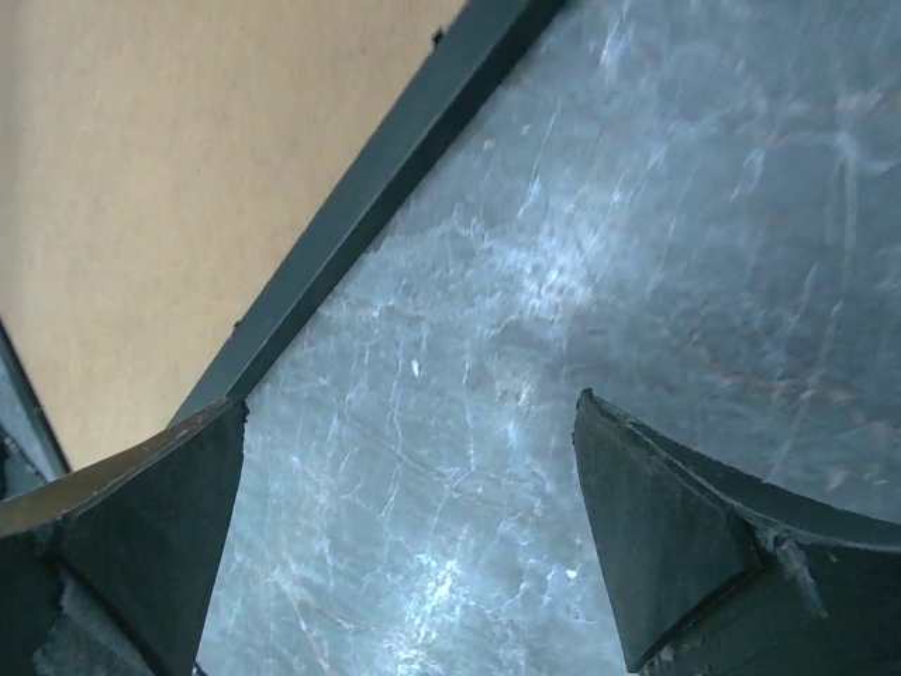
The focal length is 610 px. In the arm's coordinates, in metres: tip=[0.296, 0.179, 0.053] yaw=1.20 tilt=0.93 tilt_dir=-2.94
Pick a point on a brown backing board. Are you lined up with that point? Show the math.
Brown backing board: at (145, 137)
Going straight down, the gripper lands at: (497, 376)
Offset right in the picture ≈ -0.167 m
Offset up in the picture ≈ 0.087 m
Picture right, in the arm's axes = (cos(yaw), sin(yaw)) = (cos(1.20), sin(1.20)) = (0.362, 0.932)
Picture up, in the arm's axes = (-sin(yaw), cos(yaw)) = (-0.932, 0.362)
Move = offset right * picture right + offset up * picture up = -0.167 * (0.362, 0.932) + 0.087 * (-0.932, 0.362) = (-0.142, -0.124) m
Goal = tip + move = (0.296, 0.179) + (-0.142, -0.124) = (0.154, 0.055) m
Distance to move = sqrt((-0.142)^2 + (-0.124)^2) = 0.189 m
Lined up (within 0.02 m)? 0.189 >= 0.02, so no
